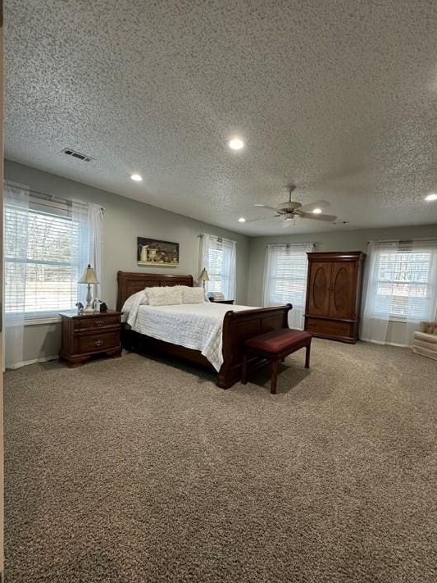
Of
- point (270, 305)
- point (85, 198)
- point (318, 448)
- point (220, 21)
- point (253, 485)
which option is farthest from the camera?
point (270, 305)

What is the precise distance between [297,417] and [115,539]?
1.70 m

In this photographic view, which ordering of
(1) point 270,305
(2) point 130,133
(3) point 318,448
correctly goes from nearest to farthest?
(3) point 318,448, (2) point 130,133, (1) point 270,305

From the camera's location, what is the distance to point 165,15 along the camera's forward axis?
1308mm

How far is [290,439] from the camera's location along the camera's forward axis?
209 centimetres

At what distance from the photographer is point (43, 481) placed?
1.60 metres

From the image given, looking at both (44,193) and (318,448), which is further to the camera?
(44,193)

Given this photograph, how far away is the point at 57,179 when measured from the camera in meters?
3.64

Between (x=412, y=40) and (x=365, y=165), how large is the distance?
4.99 feet

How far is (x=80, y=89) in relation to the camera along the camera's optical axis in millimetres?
1887

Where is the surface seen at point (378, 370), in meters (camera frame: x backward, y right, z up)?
(-3.83, 2.44, -1.20)

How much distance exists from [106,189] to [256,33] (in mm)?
3324

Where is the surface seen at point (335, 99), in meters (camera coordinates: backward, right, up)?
(-1.79, 0.82, 1.34)

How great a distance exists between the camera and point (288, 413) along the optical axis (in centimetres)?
248

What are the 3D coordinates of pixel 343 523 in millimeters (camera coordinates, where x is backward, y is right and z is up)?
(-1383, 687, -1276)

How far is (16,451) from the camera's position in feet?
6.08

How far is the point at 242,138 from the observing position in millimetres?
2364

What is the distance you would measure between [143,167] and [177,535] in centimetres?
338

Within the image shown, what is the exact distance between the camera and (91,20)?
137 centimetres

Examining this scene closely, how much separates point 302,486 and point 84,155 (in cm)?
370

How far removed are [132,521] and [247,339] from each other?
7.43ft

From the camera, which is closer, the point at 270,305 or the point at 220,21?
the point at 220,21
